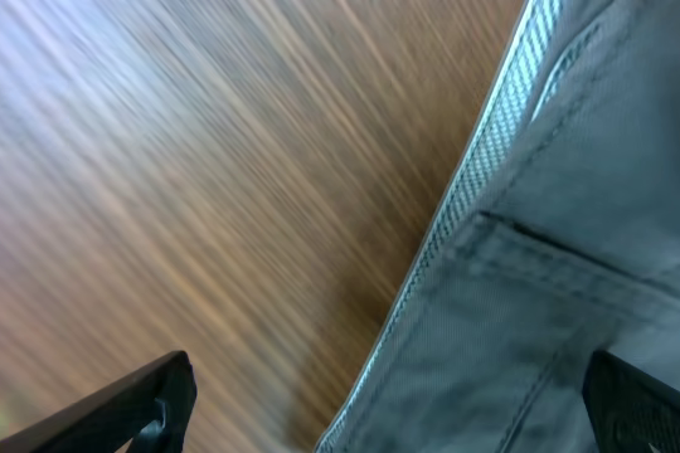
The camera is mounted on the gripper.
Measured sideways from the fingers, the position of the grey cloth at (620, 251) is 7 centimetres right.
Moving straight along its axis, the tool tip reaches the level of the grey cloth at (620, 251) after 3 centimetres.
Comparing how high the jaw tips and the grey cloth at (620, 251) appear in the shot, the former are lower.
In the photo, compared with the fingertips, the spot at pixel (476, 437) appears lower.
